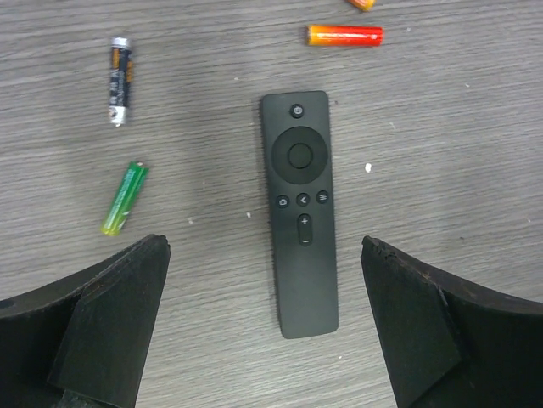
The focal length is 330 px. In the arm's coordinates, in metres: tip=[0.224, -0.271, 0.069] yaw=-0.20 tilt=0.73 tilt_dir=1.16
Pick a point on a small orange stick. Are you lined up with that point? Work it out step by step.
Small orange stick: at (345, 35)
Going straight down, the gripper lands at: (249, 220)
Gap right in the picture ≈ 0.052 m
Gap up in the picture ≈ 0.103 m
Picture right, in the arm's axes = (cos(yaw), sin(yaw)) = (cos(-0.20), sin(-0.20)) = (0.980, -0.199)
Picture up, in the arm's axes = (-sin(yaw), cos(yaw)) = (0.199, 0.980)
Move = gap right × picture right + gap up × picture up = 0.052 × (0.980, -0.199) + 0.103 × (0.199, 0.980) = (0.071, 0.091) m
Target = tip + move = (0.224, -0.271) + (0.071, 0.091) = (0.295, -0.180) m
Length of the move = √(0.071² + 0.091²) = 0.115 m
Lined up (within 0.02 m)? 0.115 ≥ 0.02, so no
